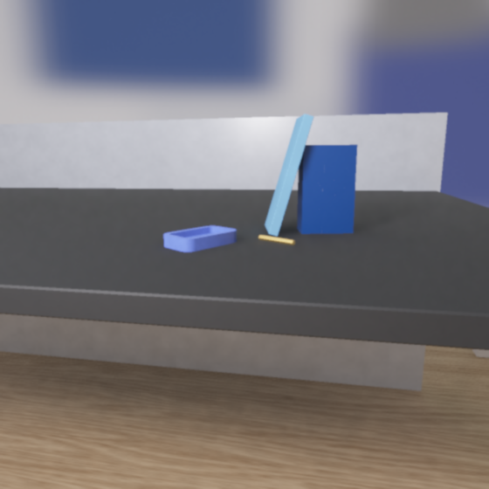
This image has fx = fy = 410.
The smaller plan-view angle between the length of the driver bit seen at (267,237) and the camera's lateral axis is 42°.
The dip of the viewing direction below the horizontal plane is 12°.
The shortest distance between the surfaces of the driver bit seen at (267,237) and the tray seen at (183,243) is 3.2 centimetres.
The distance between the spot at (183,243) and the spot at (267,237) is 12.5 centimetres.
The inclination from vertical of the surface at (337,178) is 0°.
